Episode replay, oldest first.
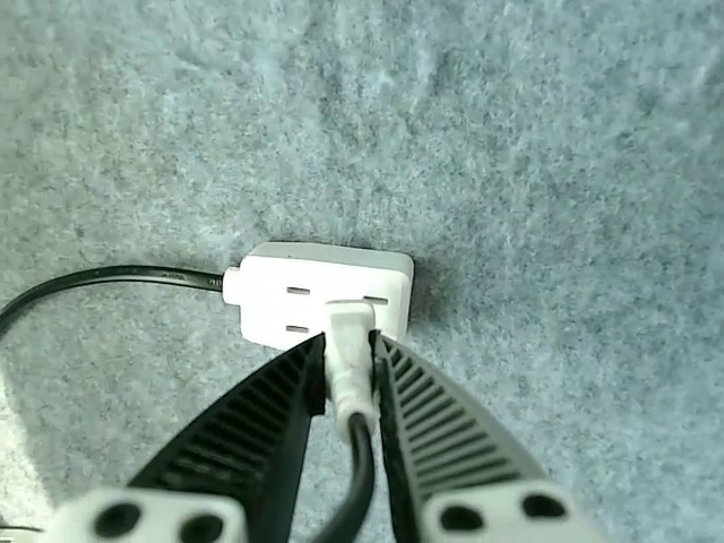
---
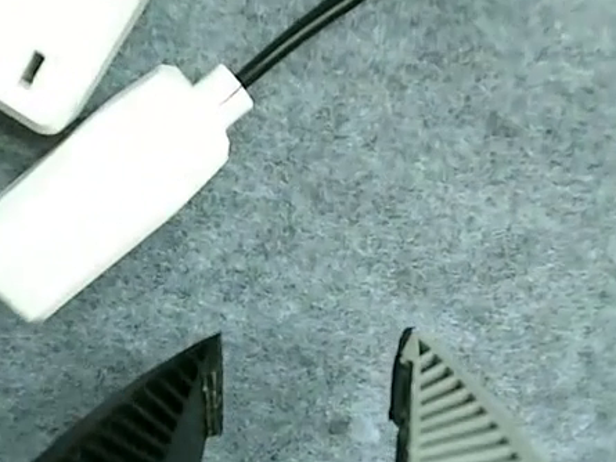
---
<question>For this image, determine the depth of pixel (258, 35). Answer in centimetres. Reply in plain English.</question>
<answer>Pixel (258, 35) is at a depth of 12.2 centimeters.</answer>
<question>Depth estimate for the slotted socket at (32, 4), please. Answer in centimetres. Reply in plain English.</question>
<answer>The range from the camera to the slotted socket at (32, 4) is 9.7 centimeters.</answer>
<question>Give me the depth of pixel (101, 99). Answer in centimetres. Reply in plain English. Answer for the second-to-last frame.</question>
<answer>From where the picture was taken, pixel (101, 99) is about 14.8 centimeters away.</answer>
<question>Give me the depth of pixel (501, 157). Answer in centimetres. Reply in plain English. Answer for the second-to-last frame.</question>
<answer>Pixel (501, 157) is at a depth of 13.7 centimeters.</answer>
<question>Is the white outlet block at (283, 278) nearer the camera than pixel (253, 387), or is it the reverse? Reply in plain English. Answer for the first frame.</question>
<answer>Of the two, the white outlet block at (283, 278) and pixel (253, 387), the one nearest the camera is pixel (253, 387).</answer>
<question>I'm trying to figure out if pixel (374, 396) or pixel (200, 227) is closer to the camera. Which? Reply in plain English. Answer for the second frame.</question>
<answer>Between pixel (200, 227) and pixel (374, 396), the nearer to the camera turns out to be pixel (200, 227).</answer>
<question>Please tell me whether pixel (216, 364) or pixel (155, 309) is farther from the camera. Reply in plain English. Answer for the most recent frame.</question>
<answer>Of pixel (216, 364) and pixel (155, 309), the more remote from the camera is pixel (155, 309).</answer>
